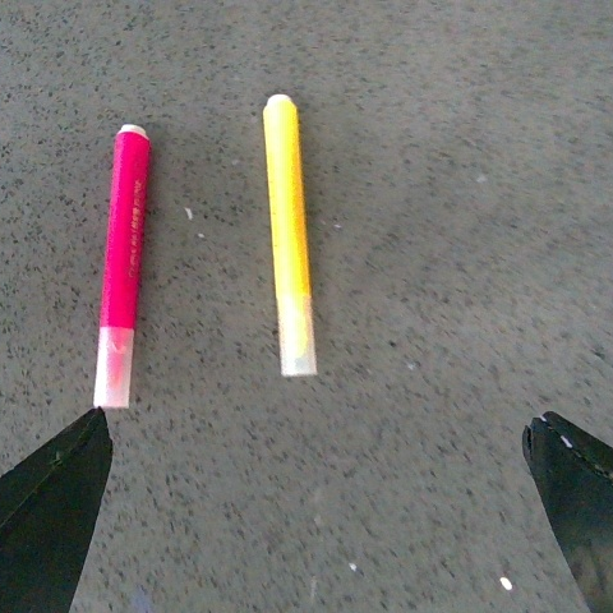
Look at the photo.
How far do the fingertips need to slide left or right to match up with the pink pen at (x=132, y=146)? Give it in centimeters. Left: 7.1cm.
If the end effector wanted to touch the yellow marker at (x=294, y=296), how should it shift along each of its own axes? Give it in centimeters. Right: 0.3cm, down: 3.5cm and forward: 11.9cm.
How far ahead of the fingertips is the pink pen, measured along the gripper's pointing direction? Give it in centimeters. 16.6cm.
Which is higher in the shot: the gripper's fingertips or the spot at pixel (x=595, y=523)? The gripper's fingertips.
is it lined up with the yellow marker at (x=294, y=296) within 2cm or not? No.
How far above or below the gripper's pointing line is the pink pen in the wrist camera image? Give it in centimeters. Up: 1.9cm.
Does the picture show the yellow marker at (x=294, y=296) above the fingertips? Yes.
